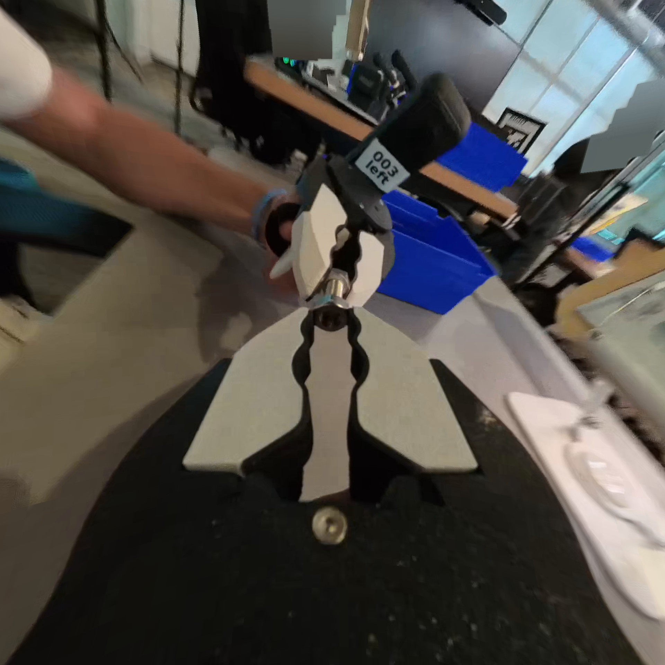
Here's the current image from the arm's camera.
Which is the more distant of the spot at pixel (x=263, y=592) and the spot at pixel (x=258, y=112)?
a. the spot at pixel (x=258, y=112)
b. the spot at pixel (x=263, y=592)
a.
How far does the camera sit from the spot at pixel (x=306, y=291)?
a. 15cm
b. 32cm
a.
In terms of depth, which comes first from the camera: the spot at pixel (x=504, y=461) or the spot at pixel (x=490, y=3)?
a. the spot at pixel (x=504, y=461)
b. the spot at pixel (x=490, y=3)
a.
What distance is the spot at pixel (x=547, y=338) from the camera at?
a. 14cm
b. 28cm
c. 60cm
d. 6cm
c.
What depth does the camera see the spot at pixel (x=38, y=53) at?
a. 16cm
b. 26cm
b.
